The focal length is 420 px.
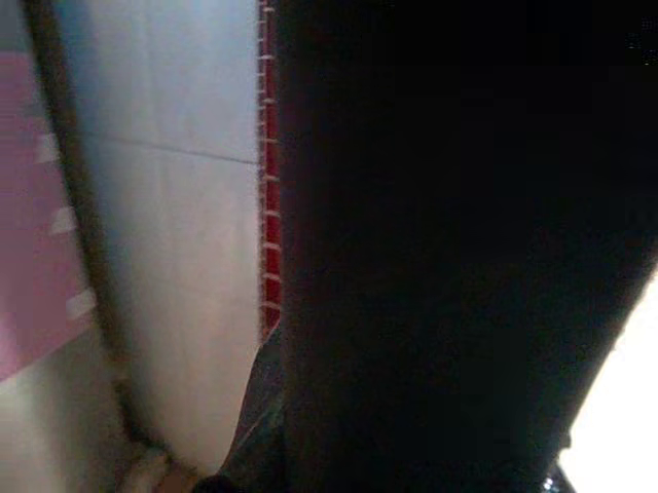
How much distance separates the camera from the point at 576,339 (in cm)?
6.4

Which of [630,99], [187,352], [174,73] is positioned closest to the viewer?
[630,99]

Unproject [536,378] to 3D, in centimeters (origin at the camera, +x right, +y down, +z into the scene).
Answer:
(3.3, 2.2, 6.6)

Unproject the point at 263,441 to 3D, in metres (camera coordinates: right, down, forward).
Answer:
(-0.011, 0.036, 0.074)

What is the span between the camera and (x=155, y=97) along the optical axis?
0.544 m

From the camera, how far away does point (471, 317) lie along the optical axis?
0.064 metres

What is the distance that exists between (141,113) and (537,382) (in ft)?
1.981

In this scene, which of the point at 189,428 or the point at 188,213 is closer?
the point at 188,213

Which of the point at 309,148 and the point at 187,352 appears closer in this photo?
the point at 309,148

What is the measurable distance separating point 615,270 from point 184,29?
540mm

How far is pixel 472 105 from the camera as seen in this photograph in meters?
0.059

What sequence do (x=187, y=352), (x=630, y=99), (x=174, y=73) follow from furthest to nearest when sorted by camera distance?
(x=187, y=352), (x=174, y=73), (x=630, y=99)

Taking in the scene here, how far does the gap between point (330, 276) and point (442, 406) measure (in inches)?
1.11

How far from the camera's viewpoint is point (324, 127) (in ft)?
0.204

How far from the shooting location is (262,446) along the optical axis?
74 millimetres

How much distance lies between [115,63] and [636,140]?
624 millimetres

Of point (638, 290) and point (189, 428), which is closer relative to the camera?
point (638, 290)

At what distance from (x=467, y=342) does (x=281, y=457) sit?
38 millimetres

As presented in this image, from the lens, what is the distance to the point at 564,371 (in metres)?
0.065

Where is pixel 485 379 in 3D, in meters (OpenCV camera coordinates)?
(0.025, 0.022, 0.066)

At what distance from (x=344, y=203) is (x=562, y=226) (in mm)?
32

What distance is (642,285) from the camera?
0.062 m

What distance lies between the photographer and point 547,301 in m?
0.063
